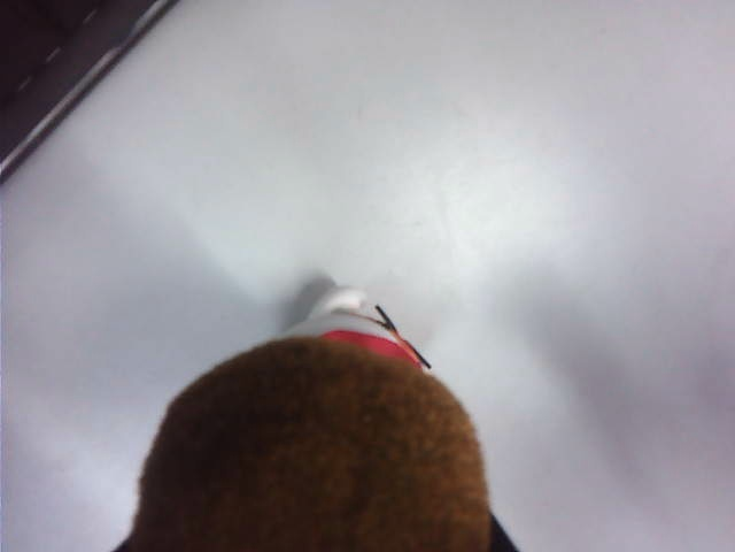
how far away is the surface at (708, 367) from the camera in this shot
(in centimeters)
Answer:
Around 21.6 cm
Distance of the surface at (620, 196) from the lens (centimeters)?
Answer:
Around 19.5 cm
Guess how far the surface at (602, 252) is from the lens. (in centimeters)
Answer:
Around 19.7 cm
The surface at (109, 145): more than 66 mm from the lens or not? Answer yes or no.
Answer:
Yes
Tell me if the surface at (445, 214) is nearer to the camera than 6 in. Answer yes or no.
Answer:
No
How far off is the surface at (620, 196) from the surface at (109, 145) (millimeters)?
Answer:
Around 175 mm
